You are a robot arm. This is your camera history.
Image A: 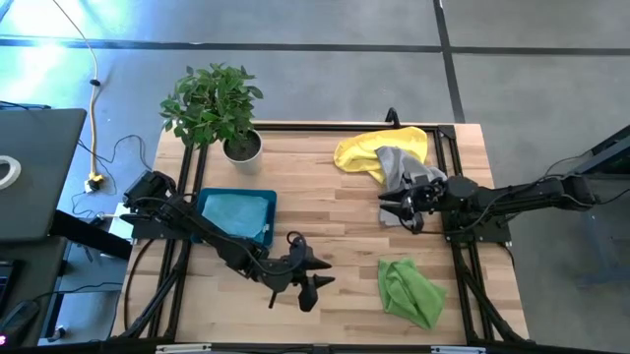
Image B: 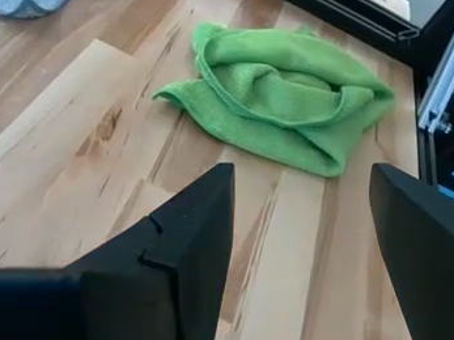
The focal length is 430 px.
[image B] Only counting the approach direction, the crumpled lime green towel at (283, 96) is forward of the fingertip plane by 9.2 inches.
